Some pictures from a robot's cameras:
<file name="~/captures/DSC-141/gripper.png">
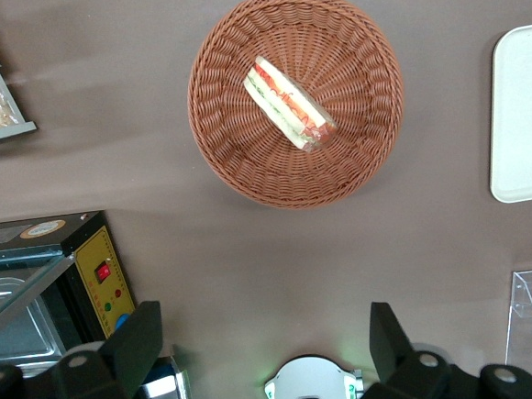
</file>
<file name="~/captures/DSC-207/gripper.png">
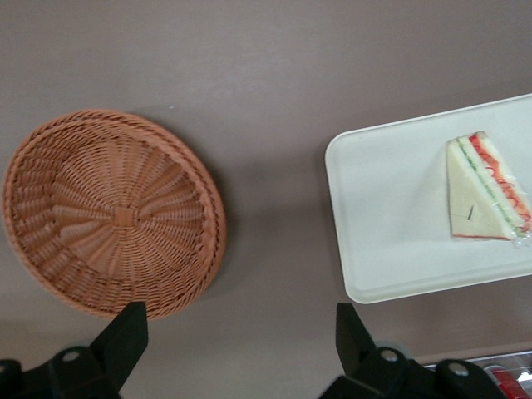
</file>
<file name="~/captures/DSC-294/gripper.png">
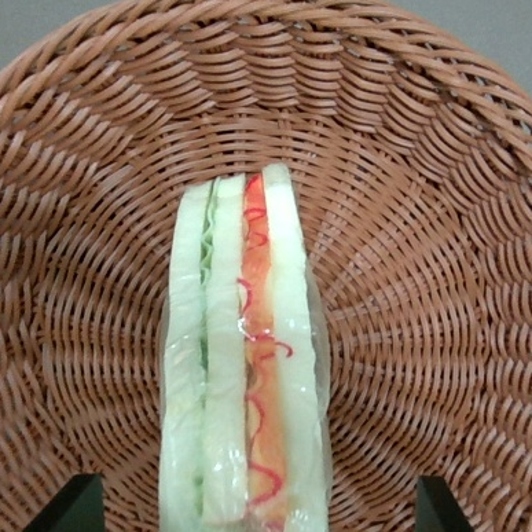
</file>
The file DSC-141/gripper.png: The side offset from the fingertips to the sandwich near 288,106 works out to 0.2 inches right.
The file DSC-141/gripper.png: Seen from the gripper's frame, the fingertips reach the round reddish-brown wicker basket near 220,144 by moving 3.7 inches left, 2.5 inches up and 14.8 inches forward.
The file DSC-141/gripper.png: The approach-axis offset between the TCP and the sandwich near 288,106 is 11.6 inches.
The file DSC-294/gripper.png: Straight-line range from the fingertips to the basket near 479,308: 5.6 inches.
